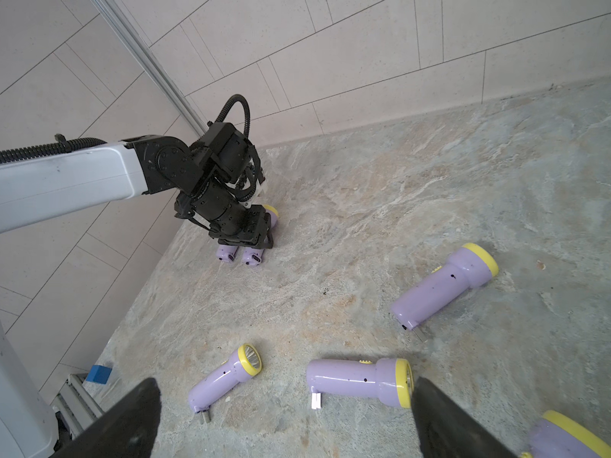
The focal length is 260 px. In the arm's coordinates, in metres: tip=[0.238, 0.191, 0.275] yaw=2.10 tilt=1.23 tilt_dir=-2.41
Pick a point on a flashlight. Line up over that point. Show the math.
Flashlight: at (358, 383)
Going straight down, the gripper lands at: (405, 452)
Gap right in the image ≈ -0.028 m
Gap up in the image ≈ 0.057 m
Image right, in the arm's axes = (cos(yaw), sin(yaw)) = (cos(2.10), sin(2.10)) = (-0.505, 0.863)
Image up, in the arm's axes = (-sin(yaw), cos(yaw)) = (-0.863, -0.505)
Move = gap right × image right + gap up × image up = -0.028 × (-0.505, 0.863) + 0.057 × (-0.863, -0.505) = (-0.035, -0.053) m
Goal = tip + move = (0.238, 0.191) + (-0.035, -0.053) = (0.203, 0.138) m
Distance to move = √((-0.035)² + (-0.053)²) = 0.064 m
Lined up to begin with (within 0.02 m)? 0.064 ≥ 0.02, so no
